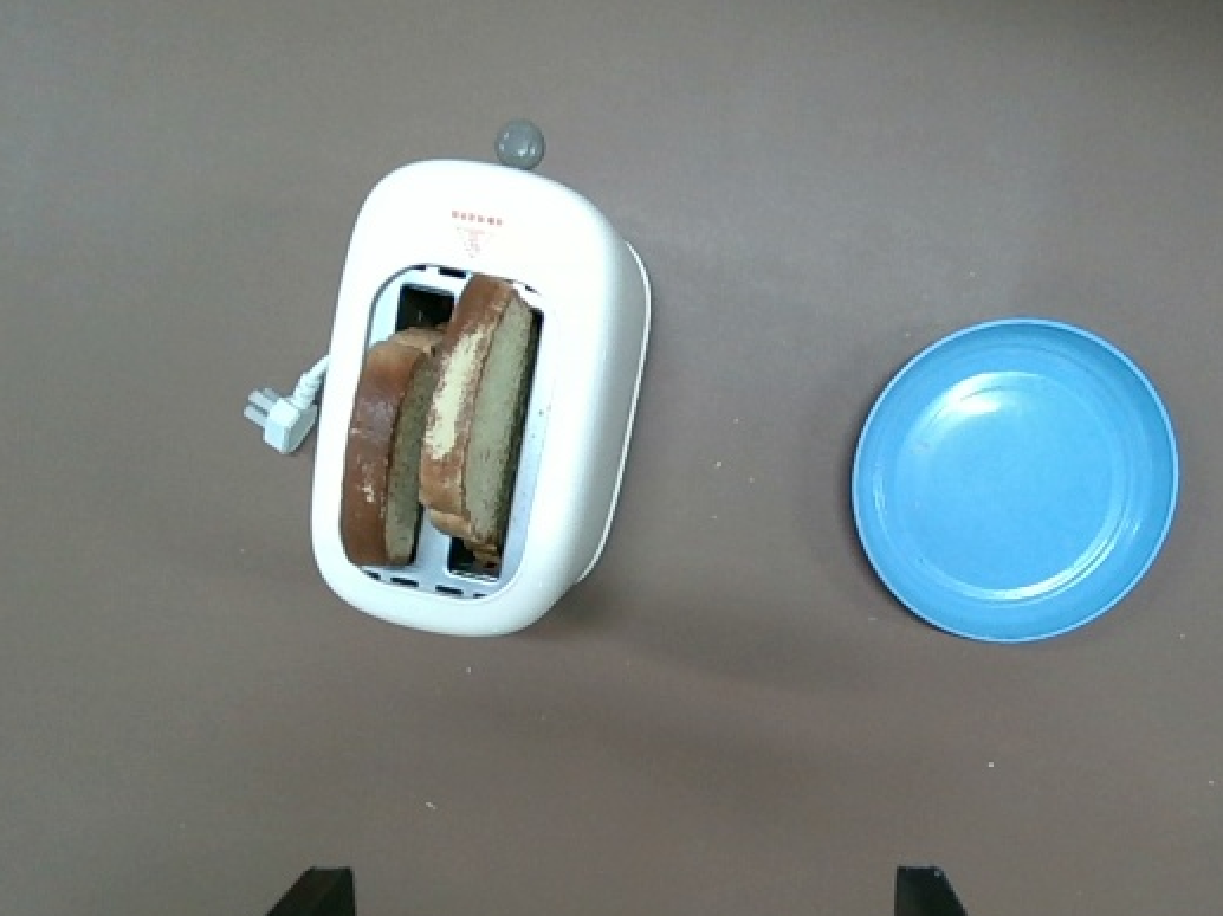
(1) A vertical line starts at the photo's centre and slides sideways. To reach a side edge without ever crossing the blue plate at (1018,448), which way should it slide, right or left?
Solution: left
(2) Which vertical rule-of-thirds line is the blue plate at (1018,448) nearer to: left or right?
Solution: right
